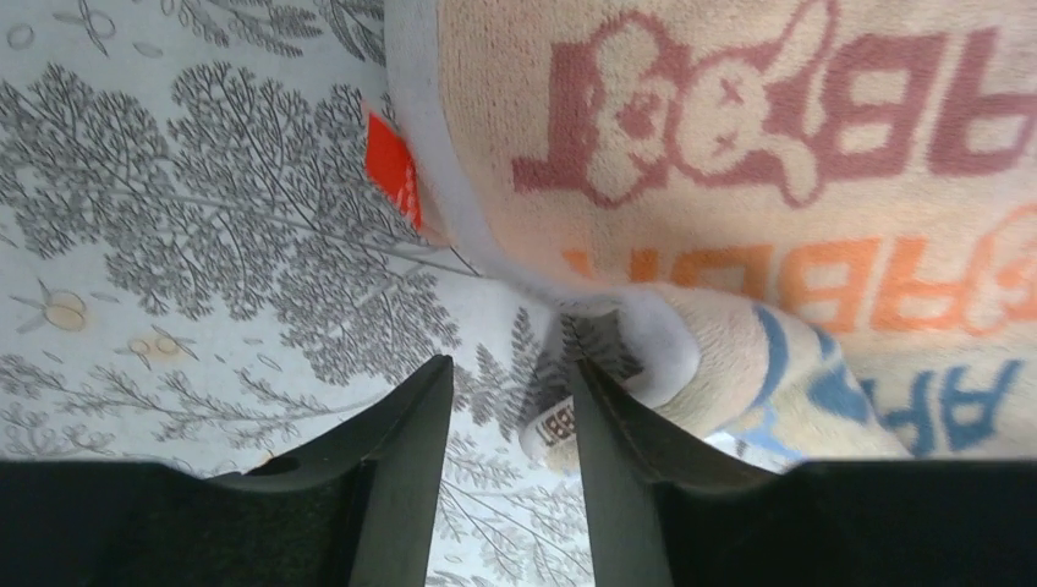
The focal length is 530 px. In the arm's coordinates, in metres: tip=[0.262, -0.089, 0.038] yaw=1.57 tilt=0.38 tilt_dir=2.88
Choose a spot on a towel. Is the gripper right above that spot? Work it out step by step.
Towel: pixel (736, 170)
Spot straight below the gripper: (502, 303)
Gap right in the image ≈ 0.075 m
Gap up in the image ≈ 0.045 m
Image right, in the arm's axes = (cos(yaw), sin(yaw)) = (cos(1.57), sin(1.57)) = (0.001, 1.000)
Image up, in the arm's axes = (-sin(yaw), cos(yaw)) = (-1.000, 0.001)
Move = gap right · image right + gap up · image up = 0.075 · (0.001, 1.000) + 0.045 · (-1.000, 0.001) = (-0.045, 0.075) m
Target = tip + move = (0.262, -0.089) + (-0.045, 0.075) = (0.217, -0.014) m
Distance to move = √((-0.045)² + 0.075²) = 0.087 m
Lined up (within 0.02 m)? 0.087 ≥ 0.02, so no
